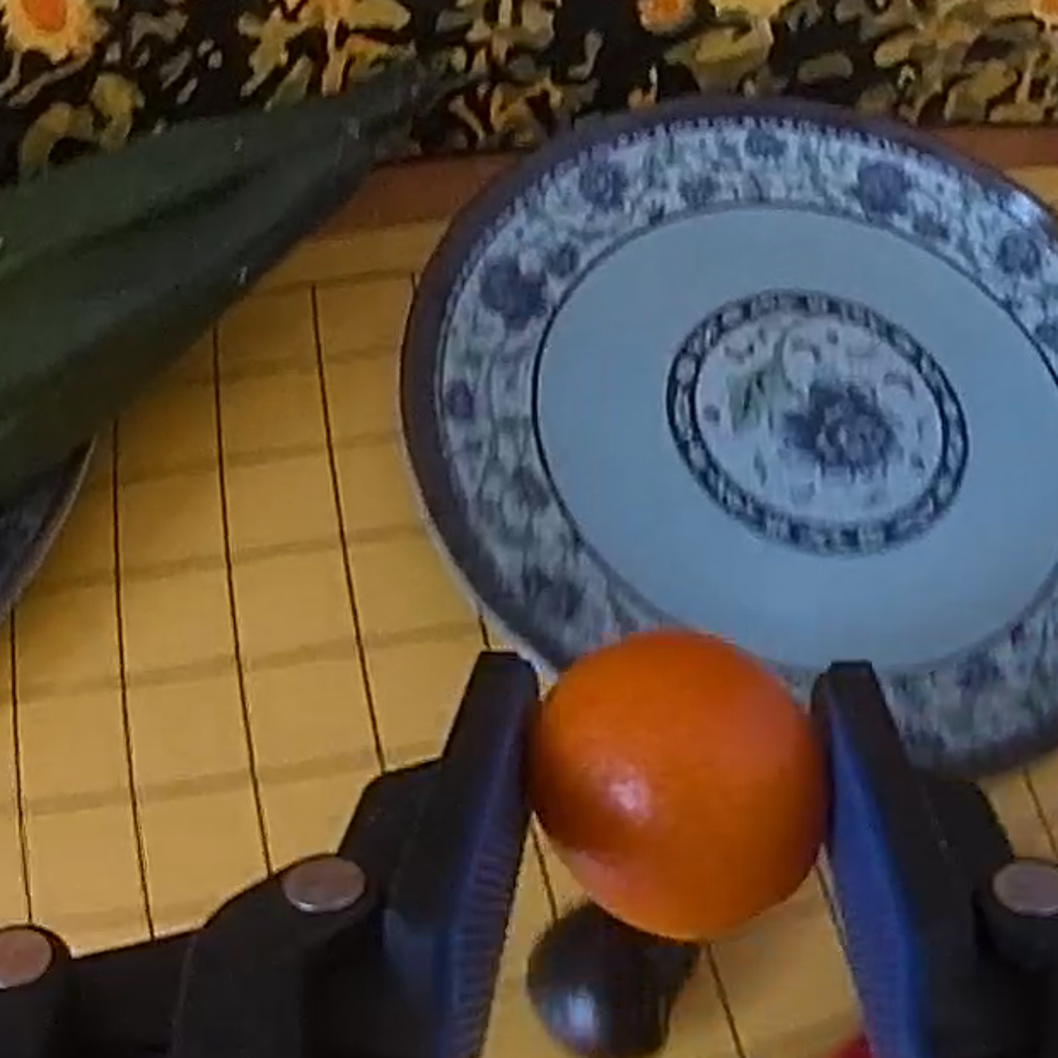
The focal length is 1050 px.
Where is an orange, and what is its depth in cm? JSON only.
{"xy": [674, 765], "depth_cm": 9.9}
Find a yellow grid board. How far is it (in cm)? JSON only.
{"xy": [248, 627], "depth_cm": 18.5}
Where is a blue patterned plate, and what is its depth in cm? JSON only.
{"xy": [778, 381], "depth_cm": 23.0}
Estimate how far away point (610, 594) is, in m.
0.19
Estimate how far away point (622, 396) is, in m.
0.22
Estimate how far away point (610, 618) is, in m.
0.19
